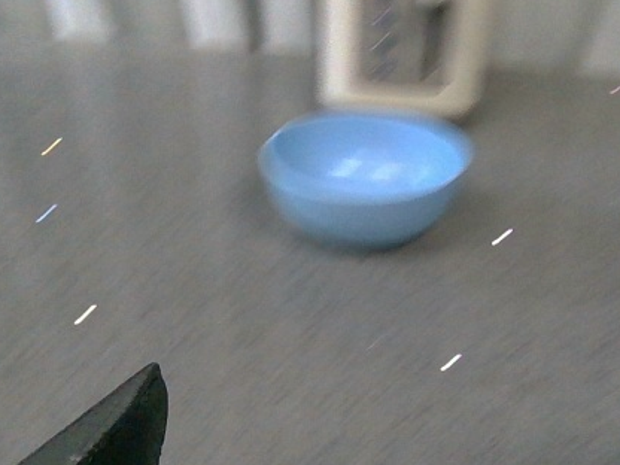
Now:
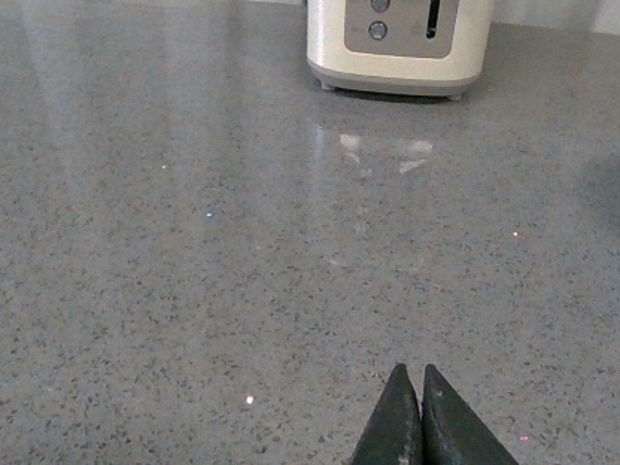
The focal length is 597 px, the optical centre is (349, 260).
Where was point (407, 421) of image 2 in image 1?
on the gripper
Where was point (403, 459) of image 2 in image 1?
on the gripper
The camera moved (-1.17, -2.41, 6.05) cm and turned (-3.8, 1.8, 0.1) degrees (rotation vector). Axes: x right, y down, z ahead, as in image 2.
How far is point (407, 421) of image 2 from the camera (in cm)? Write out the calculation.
Same point in image 1: it moves with the camera, so can't triangulate
Depth by eye ≈ 8.3 cm
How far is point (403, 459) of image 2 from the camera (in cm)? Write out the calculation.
Same point in image 1: it moves with the camera, so can't triangulate
Depth by eye ≈ 7.6 cm
